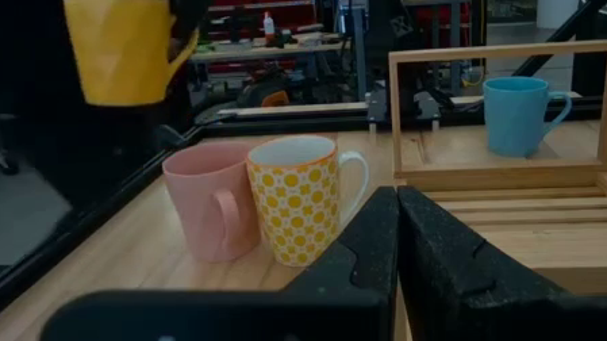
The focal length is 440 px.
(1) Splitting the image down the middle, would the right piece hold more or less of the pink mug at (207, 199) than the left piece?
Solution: Less.
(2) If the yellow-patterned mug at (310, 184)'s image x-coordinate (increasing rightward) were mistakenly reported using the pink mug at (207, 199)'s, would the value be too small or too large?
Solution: Too small.
